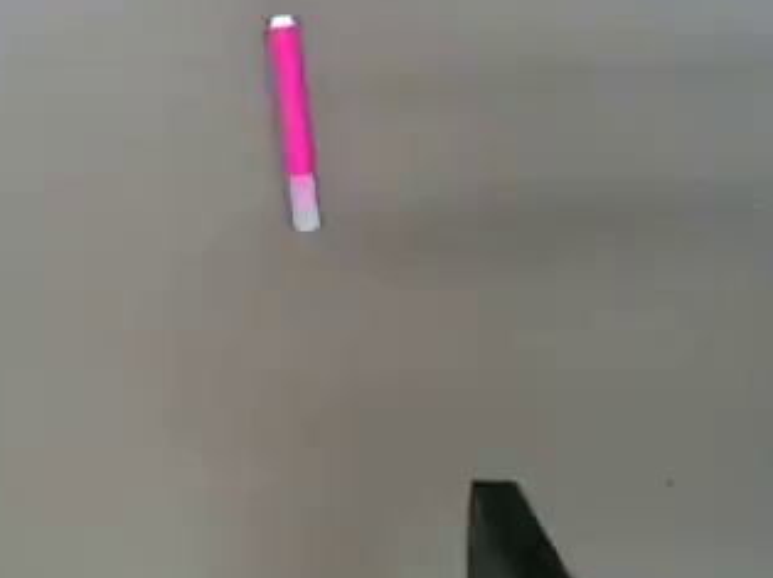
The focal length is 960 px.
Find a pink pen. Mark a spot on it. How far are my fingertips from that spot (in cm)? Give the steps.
Where the fingertips would meet: pixel (195, 495), depth ≈ 15.6 cm
Pink pen: pixel (294, 116), depth ≈ 58.2 cm
Ahead = object depth - fingertip depth = 58.2 - 15.6 = 42.6 cm
Right of the fingertips ≈ 3.8 cm
Down from the fingertips ≈ -9.3 cm
Total distance = √(ahead² + right² + down²) = √(42.6² + 3.8² + (-9.3)²) = 43.8 cm
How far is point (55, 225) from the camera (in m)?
0.604
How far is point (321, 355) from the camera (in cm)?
62.3
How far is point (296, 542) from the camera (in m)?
0.651
